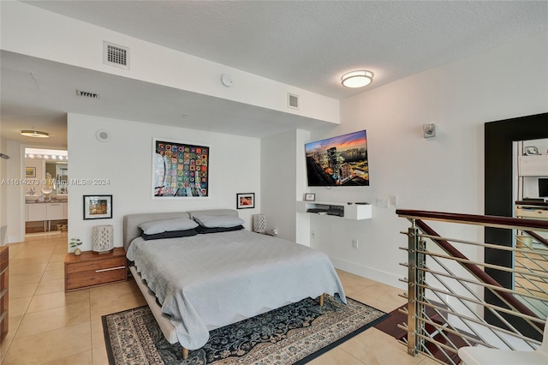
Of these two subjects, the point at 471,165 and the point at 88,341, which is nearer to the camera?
the point at 88,341

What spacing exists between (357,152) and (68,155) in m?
4.09

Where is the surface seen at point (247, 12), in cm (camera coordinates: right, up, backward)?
(-21, 136, -208)

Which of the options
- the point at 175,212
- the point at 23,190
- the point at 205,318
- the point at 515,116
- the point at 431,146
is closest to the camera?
the point at 205,318

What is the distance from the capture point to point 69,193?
12.0ft

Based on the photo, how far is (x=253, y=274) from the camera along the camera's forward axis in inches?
93.8

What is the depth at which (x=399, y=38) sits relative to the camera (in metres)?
2.43

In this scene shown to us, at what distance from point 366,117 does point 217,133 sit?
2.70 m

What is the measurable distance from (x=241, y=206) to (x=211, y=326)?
3.19 m

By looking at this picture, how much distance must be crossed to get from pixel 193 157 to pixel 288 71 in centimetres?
240

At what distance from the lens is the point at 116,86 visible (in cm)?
263

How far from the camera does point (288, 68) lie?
3.03m

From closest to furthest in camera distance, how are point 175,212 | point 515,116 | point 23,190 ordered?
point 515,116 < point 175,212 < point 23,190

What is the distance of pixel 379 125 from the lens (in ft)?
11.9

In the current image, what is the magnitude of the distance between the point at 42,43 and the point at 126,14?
68 centimetres

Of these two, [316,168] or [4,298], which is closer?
[4,298]

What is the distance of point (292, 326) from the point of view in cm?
250

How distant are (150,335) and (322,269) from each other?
1757 millimetres

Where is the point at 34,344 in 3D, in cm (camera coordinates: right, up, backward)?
(-203, -137, -221)

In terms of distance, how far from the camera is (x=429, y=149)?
3.11 metres

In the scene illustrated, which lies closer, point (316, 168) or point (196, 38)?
point (196, 38)

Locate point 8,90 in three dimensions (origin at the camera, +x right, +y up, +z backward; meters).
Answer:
(-2.89, 1.00, -2.84)

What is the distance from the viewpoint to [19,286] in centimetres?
345
